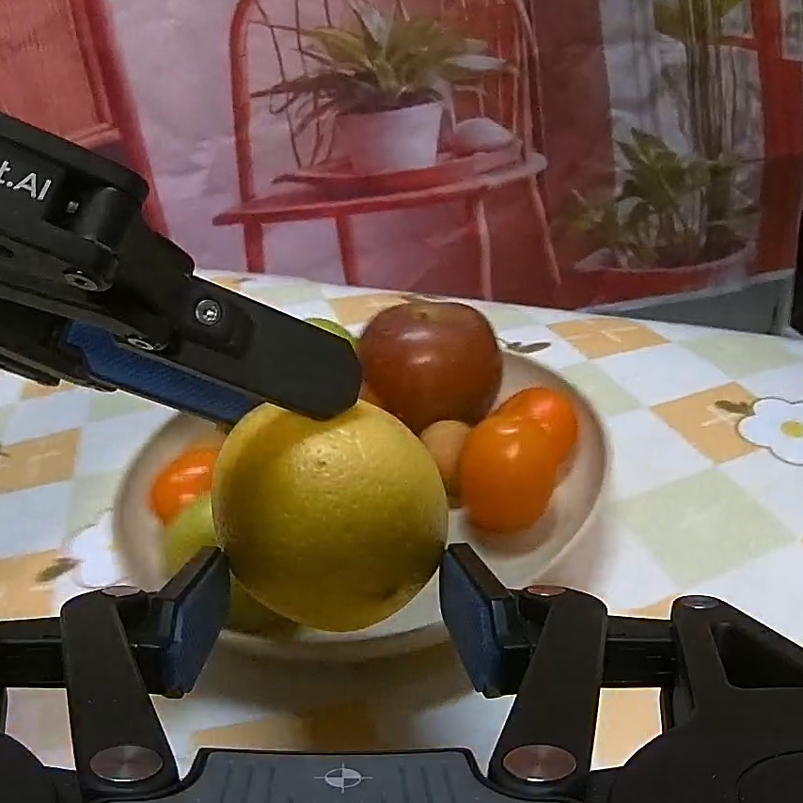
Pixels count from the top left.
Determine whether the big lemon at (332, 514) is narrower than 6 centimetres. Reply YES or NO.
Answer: YES
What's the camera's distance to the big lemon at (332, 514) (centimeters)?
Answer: 12.8
